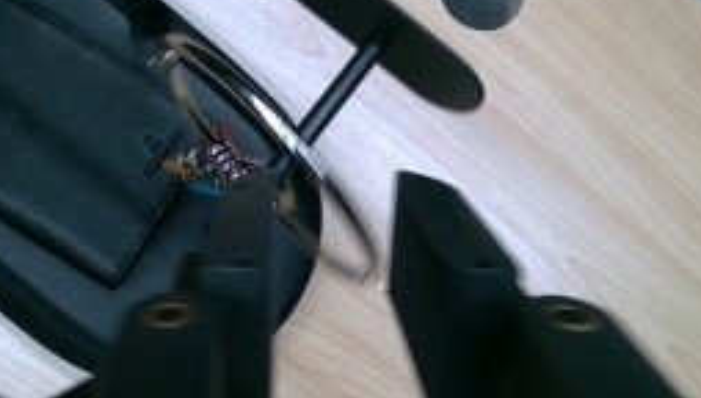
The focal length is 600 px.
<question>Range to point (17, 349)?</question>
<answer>10.7 in</answer>
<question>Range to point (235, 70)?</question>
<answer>11.8 in</answer>
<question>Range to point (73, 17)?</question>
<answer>11.4 in</answer>
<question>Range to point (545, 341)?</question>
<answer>2.7 in</answer>
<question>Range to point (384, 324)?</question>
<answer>12.4 in</answer>
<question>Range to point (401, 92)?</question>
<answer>12.9 in</answer>
